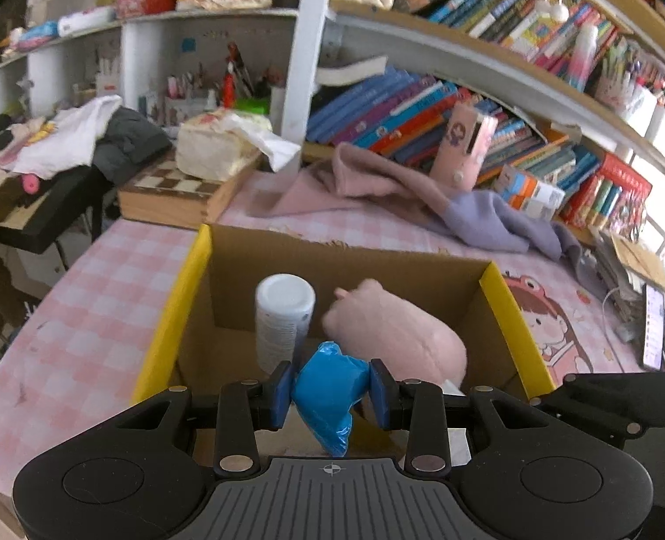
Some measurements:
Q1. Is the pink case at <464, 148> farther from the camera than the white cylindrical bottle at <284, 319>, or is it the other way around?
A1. the pink case

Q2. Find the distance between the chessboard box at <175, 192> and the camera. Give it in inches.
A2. around 14.9 inches

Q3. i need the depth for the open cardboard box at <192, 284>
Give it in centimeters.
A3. around 19.4 centimeters

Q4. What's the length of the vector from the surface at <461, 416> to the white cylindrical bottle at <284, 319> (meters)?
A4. around 0.112 meters

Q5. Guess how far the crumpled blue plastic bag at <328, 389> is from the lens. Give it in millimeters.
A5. around 127 millimeters

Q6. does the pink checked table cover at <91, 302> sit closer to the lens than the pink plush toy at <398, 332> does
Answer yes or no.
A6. no

